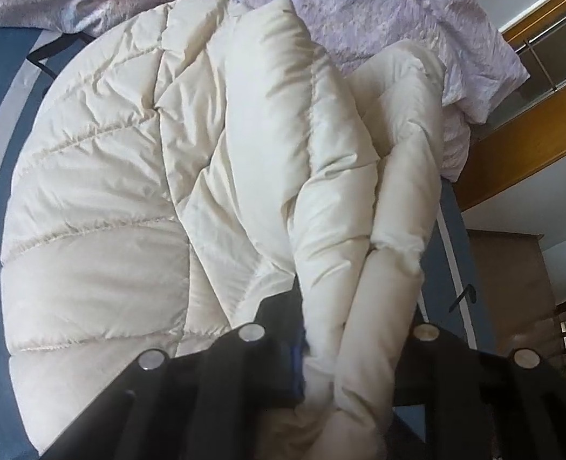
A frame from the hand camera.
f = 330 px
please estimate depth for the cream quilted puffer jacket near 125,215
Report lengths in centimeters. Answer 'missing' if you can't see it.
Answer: roughly 16.4 centimeters
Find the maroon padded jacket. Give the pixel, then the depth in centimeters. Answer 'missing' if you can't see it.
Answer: missing
